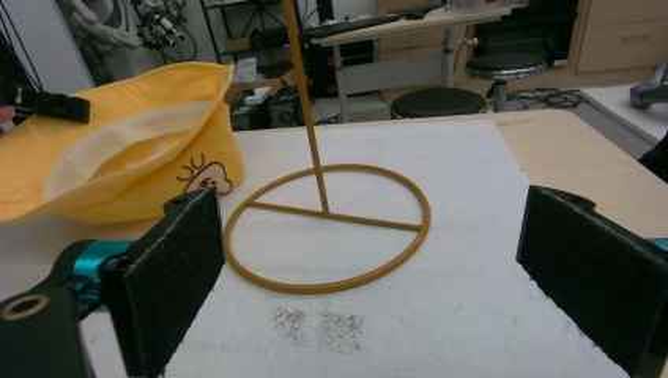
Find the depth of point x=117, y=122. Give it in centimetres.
36.4 cm
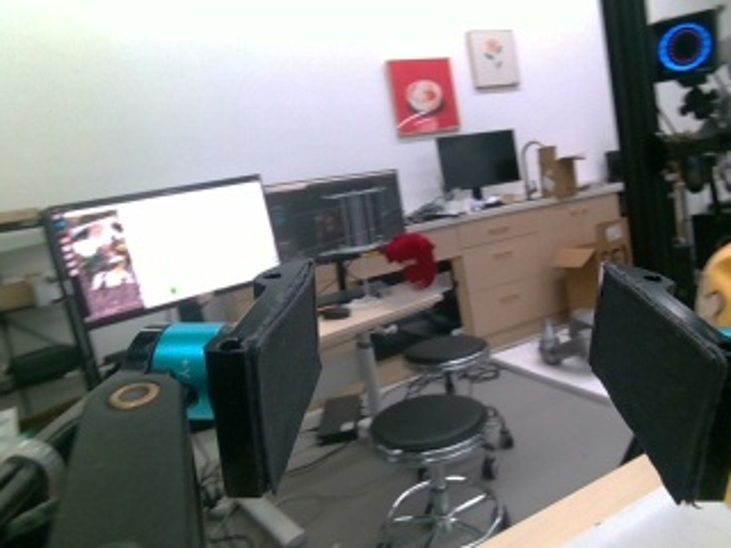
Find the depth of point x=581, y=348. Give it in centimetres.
229.7 cm
